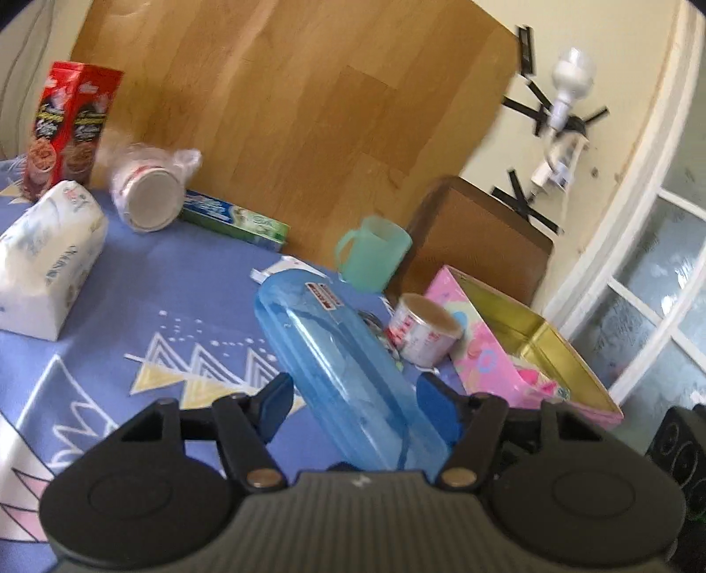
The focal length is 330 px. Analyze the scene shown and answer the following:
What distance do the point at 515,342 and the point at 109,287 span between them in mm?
687

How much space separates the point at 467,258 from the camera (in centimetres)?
59.0

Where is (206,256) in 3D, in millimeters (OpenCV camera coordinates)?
(-184, -56, 359)

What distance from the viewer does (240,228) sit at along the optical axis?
433 mm

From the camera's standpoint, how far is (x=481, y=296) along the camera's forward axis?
594 millimetres

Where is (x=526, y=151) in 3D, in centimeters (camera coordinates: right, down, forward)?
(31.4, -29.3, 52.7)

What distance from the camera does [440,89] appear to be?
0.44 metres

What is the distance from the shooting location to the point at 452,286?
491mm

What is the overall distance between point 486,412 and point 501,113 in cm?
58.3

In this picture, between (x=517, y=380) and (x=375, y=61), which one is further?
(x=375, y=61)

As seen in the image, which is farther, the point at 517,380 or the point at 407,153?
the point at 407,153

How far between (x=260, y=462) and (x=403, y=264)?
20.59 inches

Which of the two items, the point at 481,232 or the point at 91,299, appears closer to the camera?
the point at 91,299

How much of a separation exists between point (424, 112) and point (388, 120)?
62 millimetres

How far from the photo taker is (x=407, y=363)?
37.0 cm

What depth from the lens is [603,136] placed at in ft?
1.74

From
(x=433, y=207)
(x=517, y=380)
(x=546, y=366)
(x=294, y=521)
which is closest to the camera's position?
(x=294, y=521)

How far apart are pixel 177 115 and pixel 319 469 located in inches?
20.35

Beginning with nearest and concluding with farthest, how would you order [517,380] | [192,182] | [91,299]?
[91,299]
[517,380]
[192,182]

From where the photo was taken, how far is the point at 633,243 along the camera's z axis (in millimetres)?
585

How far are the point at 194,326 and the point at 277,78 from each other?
1.264ft

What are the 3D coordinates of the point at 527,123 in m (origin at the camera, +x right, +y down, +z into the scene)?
(0.311, -0.341, 0.496)

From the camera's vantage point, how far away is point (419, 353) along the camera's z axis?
14.70 inches
